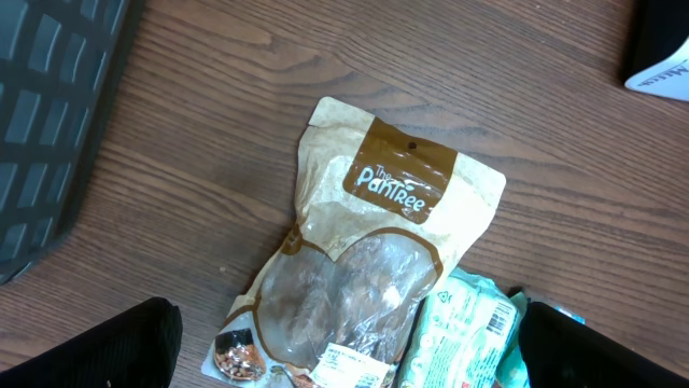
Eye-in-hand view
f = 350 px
Compared with the jaws, the Pantree pouch at (x=395, y=197) is off to the right.
The picture puts the Pantree pouch at (x=395, y=197) at a depth of 25.1 centimeters.
